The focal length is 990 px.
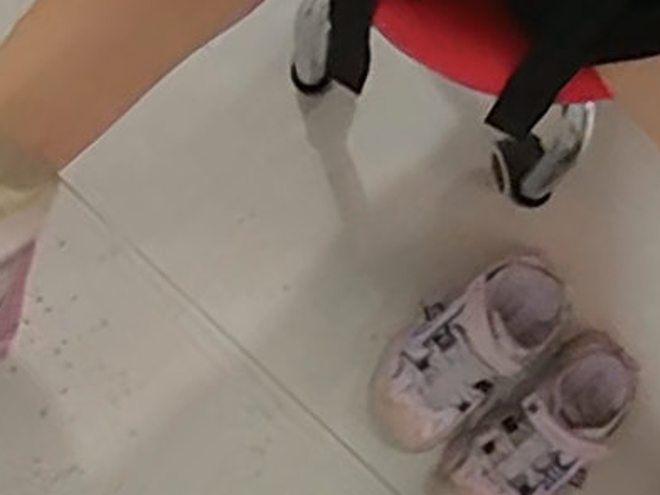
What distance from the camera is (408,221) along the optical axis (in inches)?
35.16

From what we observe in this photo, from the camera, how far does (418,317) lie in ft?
2.871

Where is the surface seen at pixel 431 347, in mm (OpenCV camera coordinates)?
(85, 83, 817)

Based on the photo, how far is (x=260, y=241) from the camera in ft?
2.958

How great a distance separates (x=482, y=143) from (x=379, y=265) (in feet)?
0.474

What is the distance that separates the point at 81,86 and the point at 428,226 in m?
0.493

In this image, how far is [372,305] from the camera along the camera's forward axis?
34.89 inches

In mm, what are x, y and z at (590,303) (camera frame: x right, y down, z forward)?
(226, 49, 850)

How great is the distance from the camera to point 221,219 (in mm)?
903

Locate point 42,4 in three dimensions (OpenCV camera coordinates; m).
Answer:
(-0.135, -0.114, 0.465)

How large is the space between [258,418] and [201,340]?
0.085 meters

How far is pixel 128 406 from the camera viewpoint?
87.0 cm

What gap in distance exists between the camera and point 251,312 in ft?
2.914

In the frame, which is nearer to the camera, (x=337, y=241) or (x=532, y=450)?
(x=532, y=450)

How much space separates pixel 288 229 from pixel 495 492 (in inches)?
11.53

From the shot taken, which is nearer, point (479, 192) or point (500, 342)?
point (500, 342)

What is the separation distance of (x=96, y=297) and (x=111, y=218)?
7.2 centimetres

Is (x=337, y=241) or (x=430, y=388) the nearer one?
(x=430, y=388)

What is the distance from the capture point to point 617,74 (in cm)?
52.0

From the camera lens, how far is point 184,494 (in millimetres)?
857

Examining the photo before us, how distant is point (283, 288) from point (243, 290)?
3.6 centimetres
